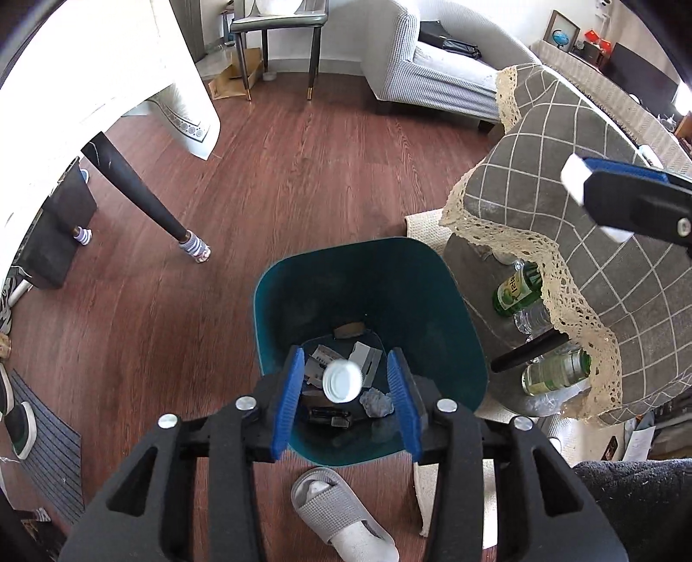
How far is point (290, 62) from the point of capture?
44.16 inches

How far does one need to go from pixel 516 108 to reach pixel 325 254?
0.306 meters

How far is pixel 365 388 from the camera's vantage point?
0.474 metres

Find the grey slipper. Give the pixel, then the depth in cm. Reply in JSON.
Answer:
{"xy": [342, 515], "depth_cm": 34.5}

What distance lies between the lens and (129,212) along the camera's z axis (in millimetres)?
634

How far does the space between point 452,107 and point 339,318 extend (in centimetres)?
100.0

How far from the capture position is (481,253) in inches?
19.77

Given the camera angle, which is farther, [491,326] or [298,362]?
[491,326]

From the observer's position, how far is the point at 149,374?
44.6cm

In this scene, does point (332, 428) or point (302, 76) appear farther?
point (302, 76)

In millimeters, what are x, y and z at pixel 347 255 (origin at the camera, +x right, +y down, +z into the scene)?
(5, -36, 311)

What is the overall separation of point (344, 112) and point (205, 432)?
3.894ft

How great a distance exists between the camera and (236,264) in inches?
23.12

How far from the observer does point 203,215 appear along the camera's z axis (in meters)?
0.644

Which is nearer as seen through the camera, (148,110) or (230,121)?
(148,110)

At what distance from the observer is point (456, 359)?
0.298 m

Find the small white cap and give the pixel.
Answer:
[342,381]

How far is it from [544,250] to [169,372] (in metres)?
0.669

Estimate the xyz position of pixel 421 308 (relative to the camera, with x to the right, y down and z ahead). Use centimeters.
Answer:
(10.9, 3.0, 36.4)
